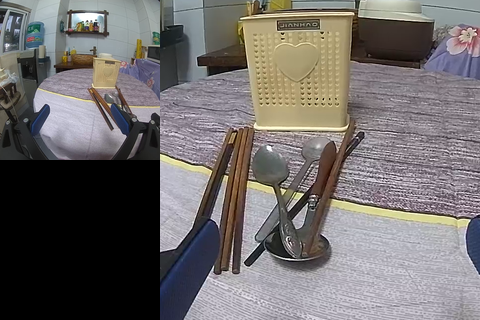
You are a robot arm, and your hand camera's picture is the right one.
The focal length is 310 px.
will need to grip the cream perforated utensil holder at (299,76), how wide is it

130 millimeters

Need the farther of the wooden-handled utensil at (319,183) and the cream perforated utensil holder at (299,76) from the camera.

the cream perforated utensil holder

